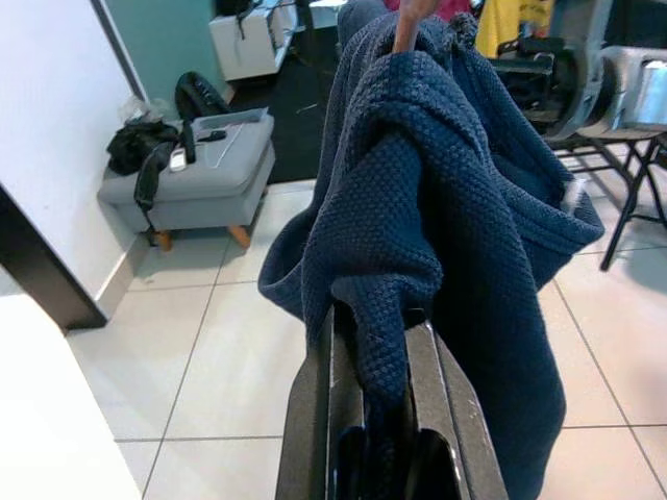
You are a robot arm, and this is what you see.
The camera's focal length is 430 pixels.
Pixel 91,308 is at a depth of 123.8 cm.
The estimated depth of pixel 485,331 from the camera is 9.8 cm.
A string stretched from pixel 178,438 to pixel 417,125 would measure 111.7 cm.
Pixel 178,438 has a depth from the camera of 100.8 cm.
